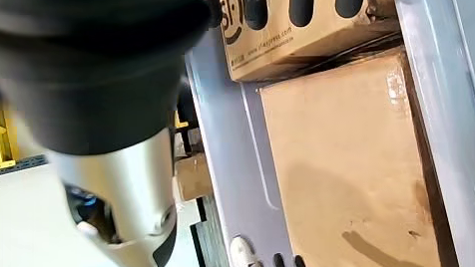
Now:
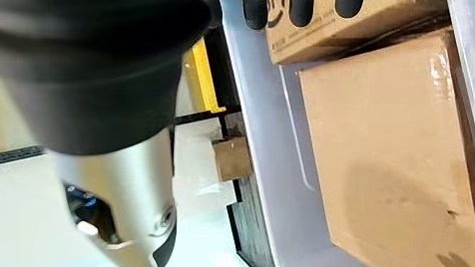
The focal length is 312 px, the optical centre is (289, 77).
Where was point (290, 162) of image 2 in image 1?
[252, 182]
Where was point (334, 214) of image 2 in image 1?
[298, 236]
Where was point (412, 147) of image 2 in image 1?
[372, 166]
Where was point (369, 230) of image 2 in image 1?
[333, 251]
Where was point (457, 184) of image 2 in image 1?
[416, 203]
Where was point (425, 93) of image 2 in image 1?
[383, 111]
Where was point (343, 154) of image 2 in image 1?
[306, 174]
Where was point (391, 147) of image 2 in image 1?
[352, 166]
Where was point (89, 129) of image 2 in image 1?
on the gripper
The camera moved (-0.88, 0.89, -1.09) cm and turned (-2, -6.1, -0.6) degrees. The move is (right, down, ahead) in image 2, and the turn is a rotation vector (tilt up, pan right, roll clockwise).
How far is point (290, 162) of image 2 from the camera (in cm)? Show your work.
In image 1: (252, 182)
Lens distortion: small
Corrected for the turn = (252, 182) rotated by (2, 6.1, 0.6) degrees = (285, 169)
Disparity in y = 169 - 162 = 7 px, too small to triangulate
Estimated depth ≈ 53.2 cm
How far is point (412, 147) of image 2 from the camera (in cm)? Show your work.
In image 1: (372, 166)
Lens distortion: small
Corrected for the turn = (372, 166) rotated by (2, 6.1, 0.6) degrees = (407, 158)
Disparity in y = 158 - 147 = 11 px
Pixels from centre = 158 - 77 = 81 px
Depth = (focal length × move down - pixels from centre × move ahead) / disparity = (312 × 0.89 - 81 × (-1.09)) / 11 = (277.68 - (-88.29)) / 11 = 365.97 / 11 = 33.3 cm
